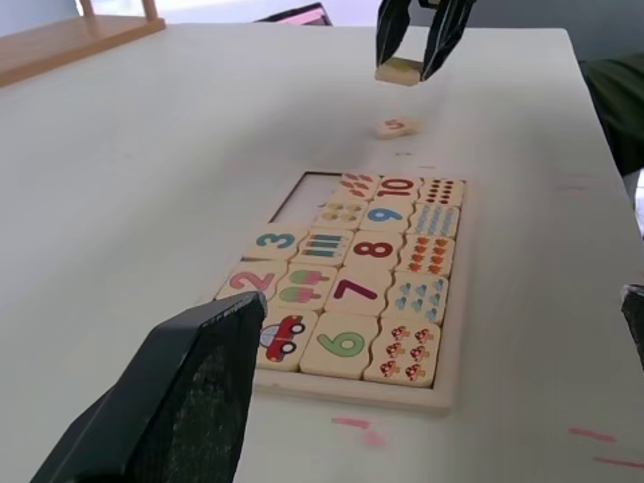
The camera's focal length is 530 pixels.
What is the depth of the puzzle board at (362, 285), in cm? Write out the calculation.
Real size ≈ 12.1 cm
Opposite edges: (233, 271), (466, 297)
Size in the image = √((466 - 233)² + (297 - 271)²) = 234 px
Distance = focal length × real size / size in the image = 530 × 12.1 / 234 = 27.4 cm
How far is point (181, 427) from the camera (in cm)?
6.5
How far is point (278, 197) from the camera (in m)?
0.347
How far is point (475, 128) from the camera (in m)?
0.445
